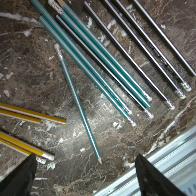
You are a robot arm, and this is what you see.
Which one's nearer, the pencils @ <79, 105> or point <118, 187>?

The pencils @ <79, 105> is closest.

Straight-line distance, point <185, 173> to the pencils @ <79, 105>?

About 232 millimetres apart.

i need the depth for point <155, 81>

Estimated at 177 millimetres.

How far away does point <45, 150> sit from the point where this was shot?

I'd say 161 millimetres.

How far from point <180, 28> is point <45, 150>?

Looks like 255 millimetres.

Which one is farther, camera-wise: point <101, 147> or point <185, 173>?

My answer is point <185, 173>.

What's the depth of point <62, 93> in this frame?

Roughly 150 millimetres.

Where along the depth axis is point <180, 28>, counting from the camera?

167 millimetres from the camera.

